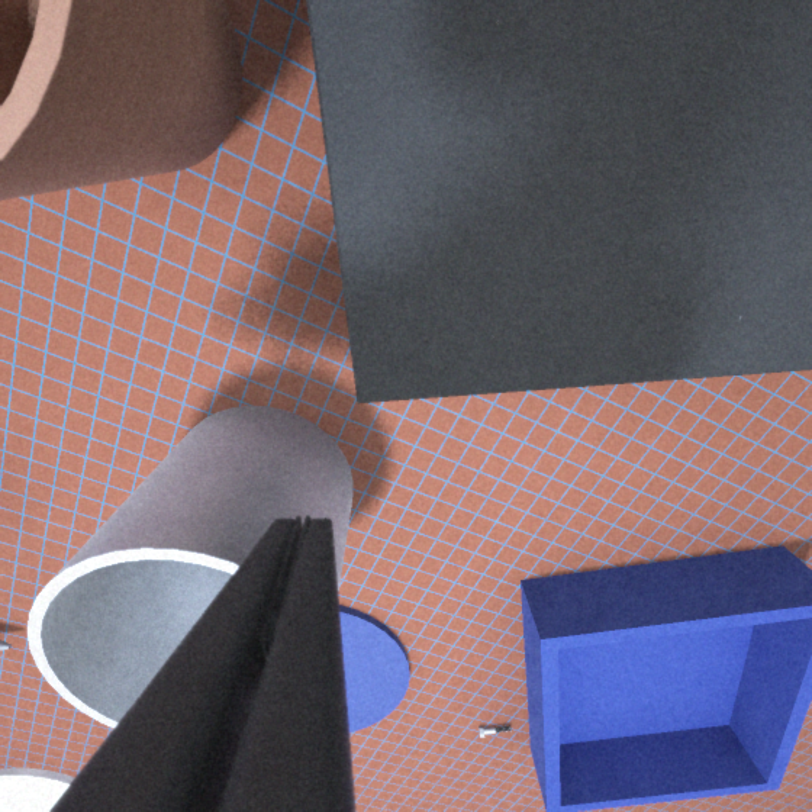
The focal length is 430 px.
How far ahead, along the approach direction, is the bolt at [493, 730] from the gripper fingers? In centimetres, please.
6.7

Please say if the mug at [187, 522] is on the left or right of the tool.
left

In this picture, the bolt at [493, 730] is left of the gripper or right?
right

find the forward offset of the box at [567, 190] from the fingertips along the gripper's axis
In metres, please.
0.040

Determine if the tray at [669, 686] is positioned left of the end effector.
No

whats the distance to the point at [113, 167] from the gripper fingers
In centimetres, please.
8.5

